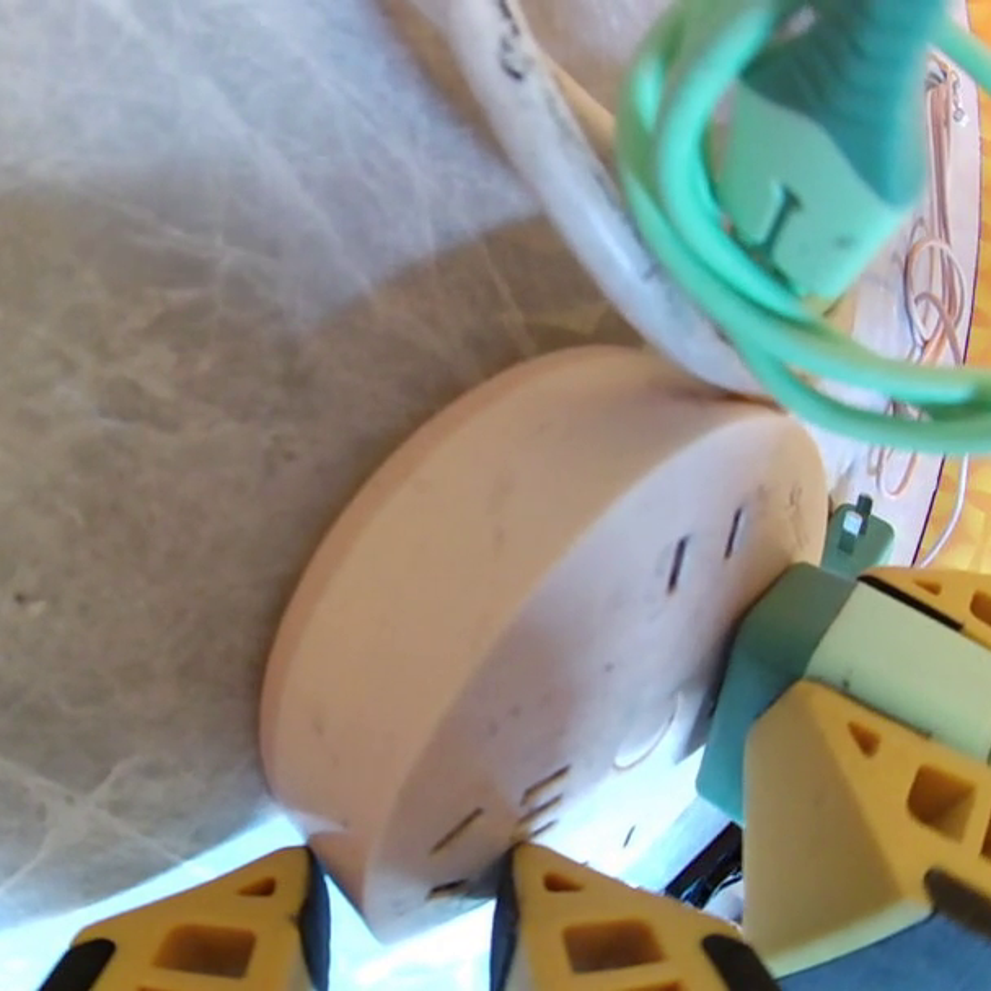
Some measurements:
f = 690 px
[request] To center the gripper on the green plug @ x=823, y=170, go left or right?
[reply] Right
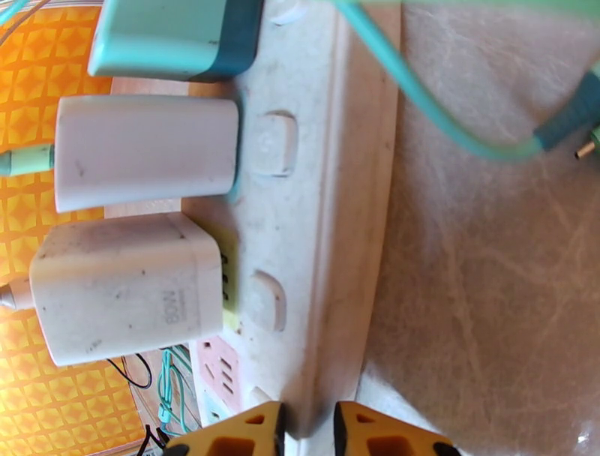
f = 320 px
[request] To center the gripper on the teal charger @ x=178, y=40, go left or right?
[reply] Left
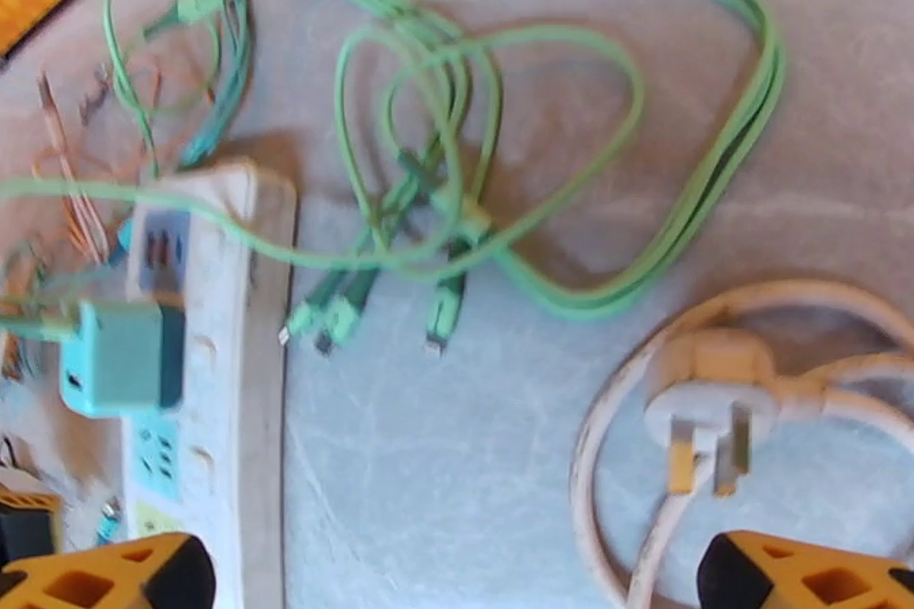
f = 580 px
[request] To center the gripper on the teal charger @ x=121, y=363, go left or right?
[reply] Left
